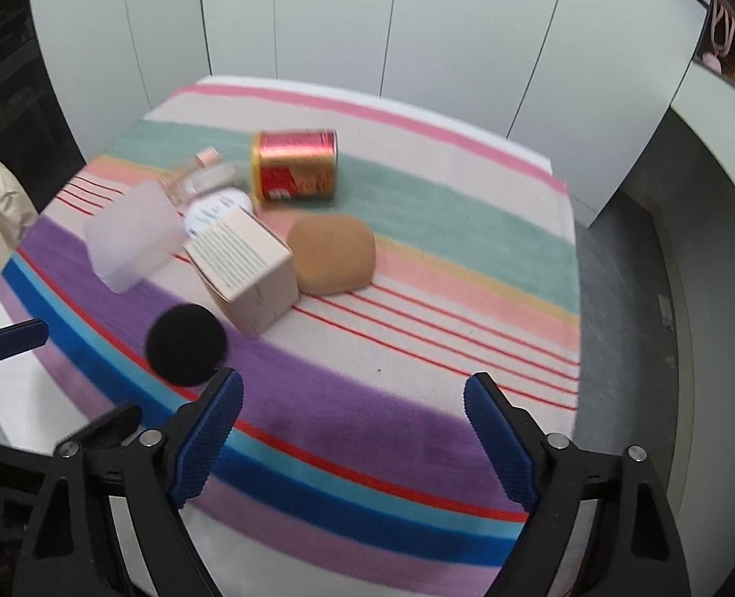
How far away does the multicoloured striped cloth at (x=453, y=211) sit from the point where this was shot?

Approximately 261 millimetres.

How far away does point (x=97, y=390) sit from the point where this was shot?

Approximately 150 millimetres.

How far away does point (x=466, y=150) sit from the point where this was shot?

Approximately 314 millimetres.

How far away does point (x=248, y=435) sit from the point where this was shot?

Approximately 157 millimetres.

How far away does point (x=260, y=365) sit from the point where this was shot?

Approximately 179 millimetres.

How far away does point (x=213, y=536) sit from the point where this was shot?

Approximately 124 millimetres.

